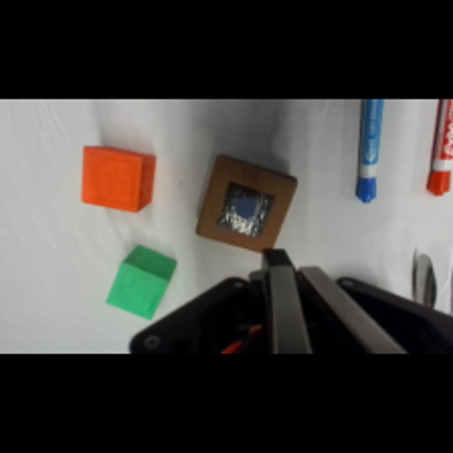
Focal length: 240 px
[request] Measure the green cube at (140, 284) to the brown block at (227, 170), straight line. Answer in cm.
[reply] ~15.8cm.
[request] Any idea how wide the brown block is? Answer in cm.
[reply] ~8.8cm.
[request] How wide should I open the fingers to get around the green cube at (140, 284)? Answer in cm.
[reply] ~5.3cm.
